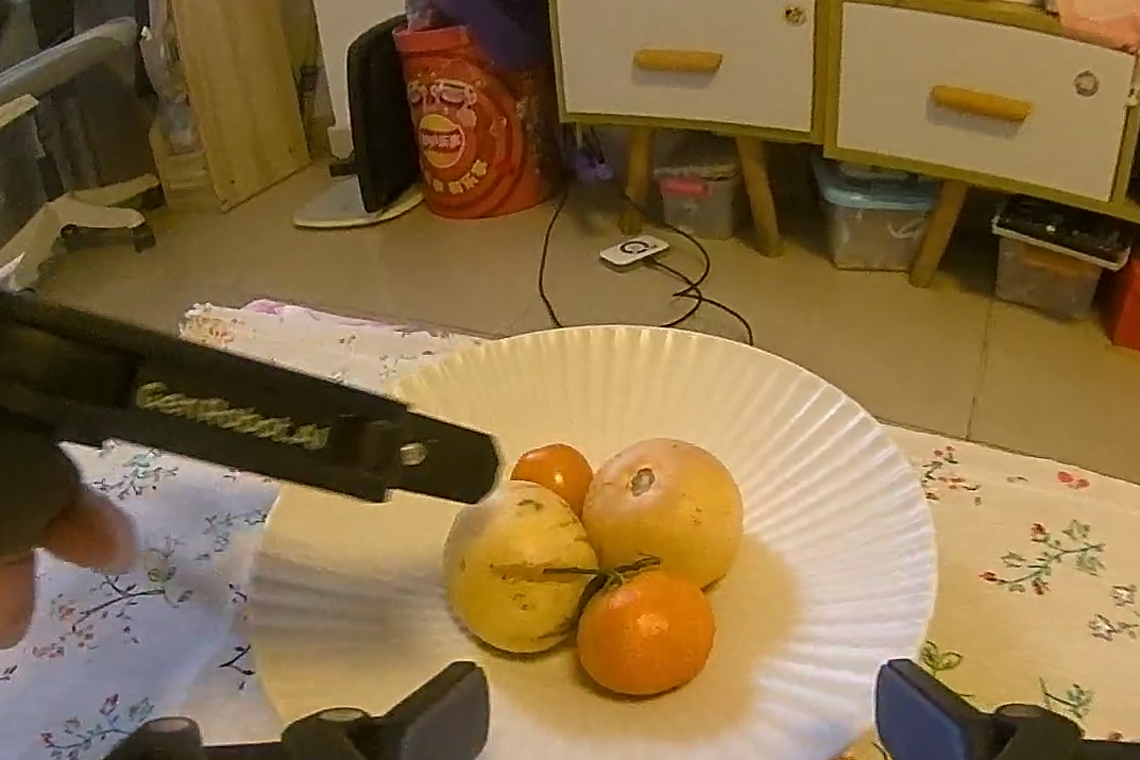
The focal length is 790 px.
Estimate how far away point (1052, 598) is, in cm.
25.0
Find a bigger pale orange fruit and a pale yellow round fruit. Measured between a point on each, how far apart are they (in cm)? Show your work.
Bigger pale orange fruit: pixel (668, 513), depth ≈ 23.2 cm
Pale yellow round fruit: pixel (520, 567), depth ≈ 21.3 cm
Offset in the image plane ≈ 4.3 cm
Depth offset = 23.2 − 21.3 = 1.9 cm
Total distance = √(offset in the image plane² + depth offset²) = √(4.3² + 1.9²) = 4.7 cm
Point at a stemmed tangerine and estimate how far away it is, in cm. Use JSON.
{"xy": [647, 630], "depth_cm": 20.8}
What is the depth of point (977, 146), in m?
0.86
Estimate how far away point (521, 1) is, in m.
1.00
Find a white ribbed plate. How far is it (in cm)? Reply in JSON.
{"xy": [796, 428], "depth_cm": 27.5}
